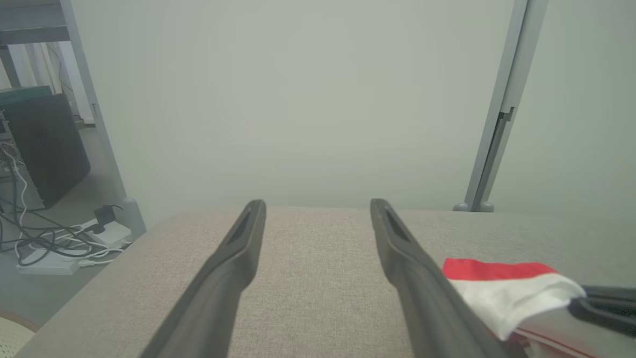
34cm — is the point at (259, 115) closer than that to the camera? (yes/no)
No.

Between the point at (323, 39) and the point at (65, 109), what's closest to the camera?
The point at (323, 39).

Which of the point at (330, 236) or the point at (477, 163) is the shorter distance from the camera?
The point at (330, 236).

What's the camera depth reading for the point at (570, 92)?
60.1cm.

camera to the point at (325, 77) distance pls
61.5cm.

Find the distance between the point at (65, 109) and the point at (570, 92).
214.2cm.

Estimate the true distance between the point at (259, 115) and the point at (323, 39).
22.7cm.

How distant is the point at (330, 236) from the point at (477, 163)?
52.9cm.

